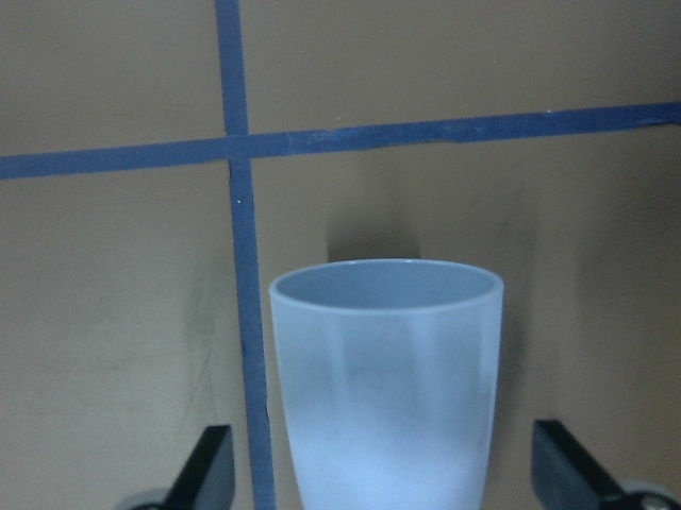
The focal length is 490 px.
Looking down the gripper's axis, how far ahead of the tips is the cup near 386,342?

1.8 cm

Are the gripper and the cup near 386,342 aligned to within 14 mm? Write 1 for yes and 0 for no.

0

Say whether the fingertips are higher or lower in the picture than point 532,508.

higher

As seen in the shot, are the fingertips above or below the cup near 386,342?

below

